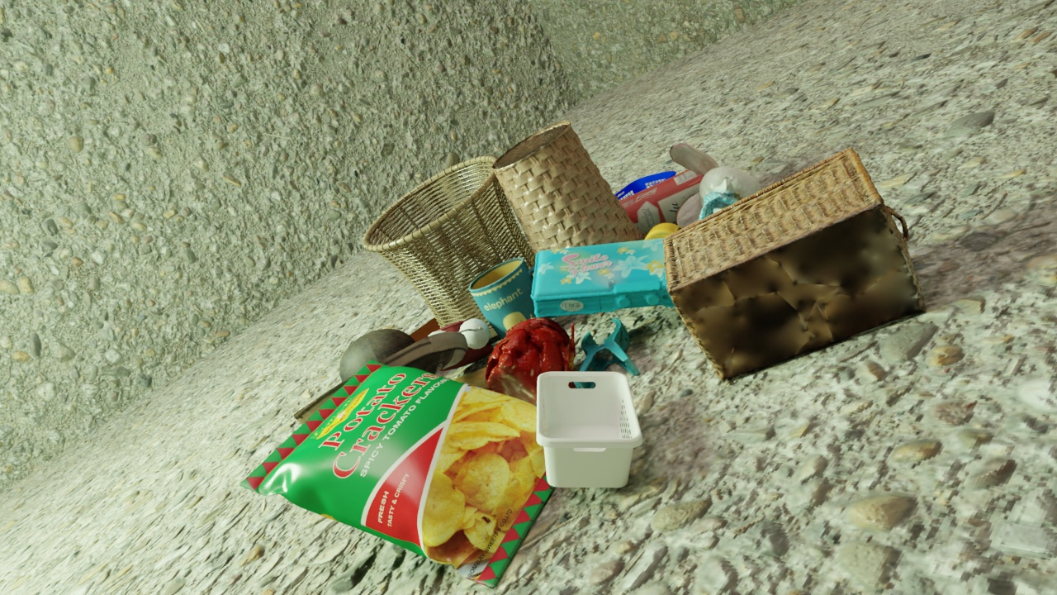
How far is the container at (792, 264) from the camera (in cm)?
65.4
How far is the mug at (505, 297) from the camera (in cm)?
99.2
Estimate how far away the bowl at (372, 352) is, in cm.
109.7
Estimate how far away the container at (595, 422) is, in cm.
63.3
